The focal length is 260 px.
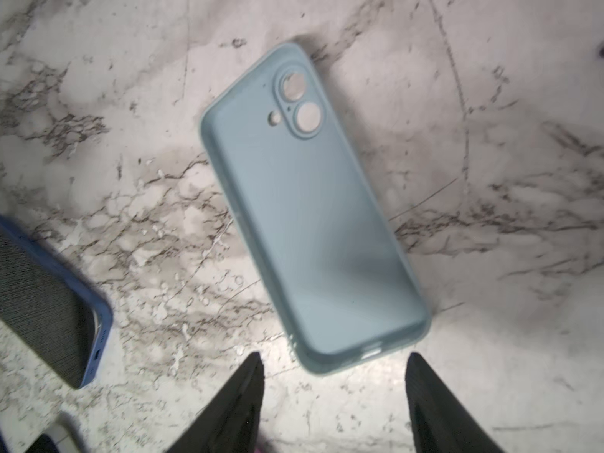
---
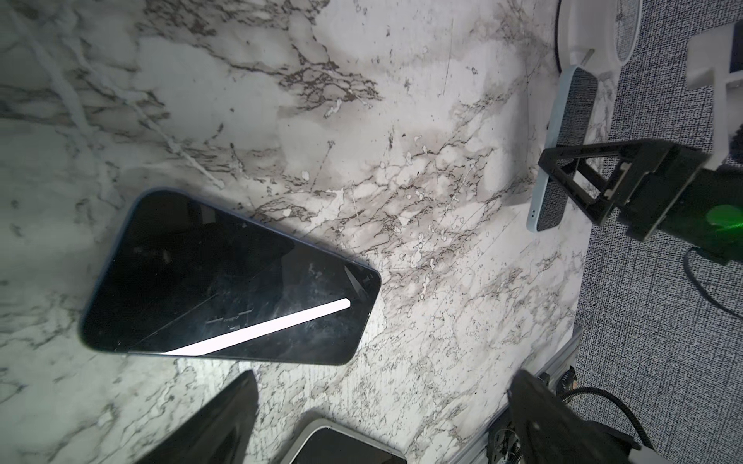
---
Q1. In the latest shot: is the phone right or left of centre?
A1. left

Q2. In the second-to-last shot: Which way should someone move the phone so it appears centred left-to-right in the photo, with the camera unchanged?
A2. right

